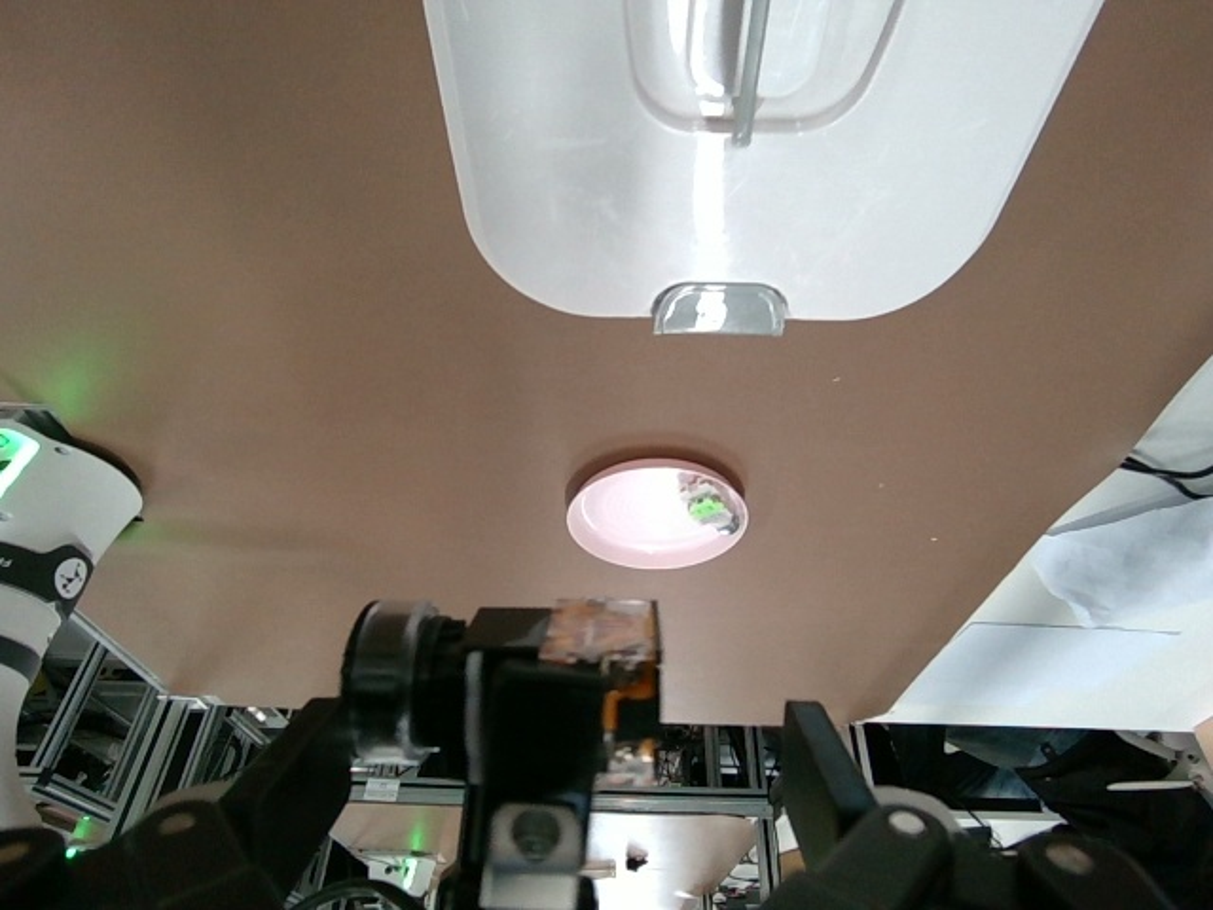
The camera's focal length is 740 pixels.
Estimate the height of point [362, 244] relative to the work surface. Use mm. It's 0 mm up.
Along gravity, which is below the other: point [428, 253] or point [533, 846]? Point [428, 253] is lower.
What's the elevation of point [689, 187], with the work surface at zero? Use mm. It's 151 mm up.
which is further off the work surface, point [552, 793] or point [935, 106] Point [552, 793] is higher.
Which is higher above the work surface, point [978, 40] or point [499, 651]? It's point [499, 651].
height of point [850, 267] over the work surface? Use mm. Its height is 152 mm.
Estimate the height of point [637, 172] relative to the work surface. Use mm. Its height is 151 mm.
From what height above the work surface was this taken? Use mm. It's 430 mm up.
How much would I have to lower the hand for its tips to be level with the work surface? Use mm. The tips are 379 mm up.
